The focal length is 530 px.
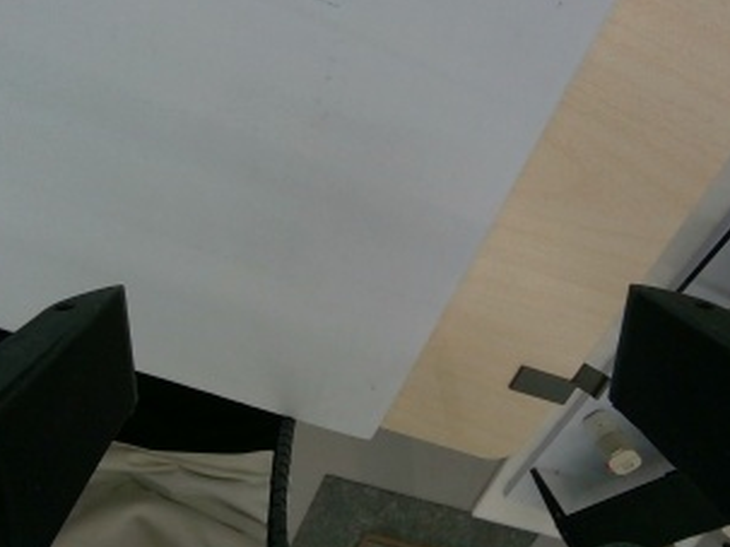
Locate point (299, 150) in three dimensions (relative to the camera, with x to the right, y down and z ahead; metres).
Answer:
(-0.039, -0.073, 0.310)

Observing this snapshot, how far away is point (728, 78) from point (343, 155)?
24.1 centimetres

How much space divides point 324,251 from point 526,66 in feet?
0.522

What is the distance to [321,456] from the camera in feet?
5.271

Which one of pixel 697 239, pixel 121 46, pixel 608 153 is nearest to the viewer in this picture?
pixel 121 46

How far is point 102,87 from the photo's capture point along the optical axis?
28.6 cm

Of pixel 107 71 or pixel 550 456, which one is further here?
pixel 550 456

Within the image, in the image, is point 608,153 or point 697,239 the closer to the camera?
point 608,153

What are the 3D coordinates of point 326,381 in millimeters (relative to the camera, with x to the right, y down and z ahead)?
(-29, 79, 381)

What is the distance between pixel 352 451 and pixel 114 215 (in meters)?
1.418

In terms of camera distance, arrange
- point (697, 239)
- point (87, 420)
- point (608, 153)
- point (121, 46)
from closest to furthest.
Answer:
point (87, 420)
point (121, 46)
point (608, 153)
point (697, 239)

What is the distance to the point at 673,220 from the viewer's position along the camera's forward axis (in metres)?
0.376

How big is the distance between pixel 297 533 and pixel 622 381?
1.869 meters

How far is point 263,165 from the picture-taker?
0.312 meters

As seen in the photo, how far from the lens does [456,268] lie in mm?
350

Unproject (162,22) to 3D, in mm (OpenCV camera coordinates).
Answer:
(-110, -136, 275)

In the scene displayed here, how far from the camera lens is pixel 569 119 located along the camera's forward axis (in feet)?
1.117

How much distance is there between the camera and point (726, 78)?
33.8 cm

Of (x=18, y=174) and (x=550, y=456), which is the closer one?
(x=18, y=174)

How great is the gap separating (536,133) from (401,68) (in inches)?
3.51

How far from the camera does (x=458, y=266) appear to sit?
1.146 feet

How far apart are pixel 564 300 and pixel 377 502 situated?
1491mm

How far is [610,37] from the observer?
0.321m
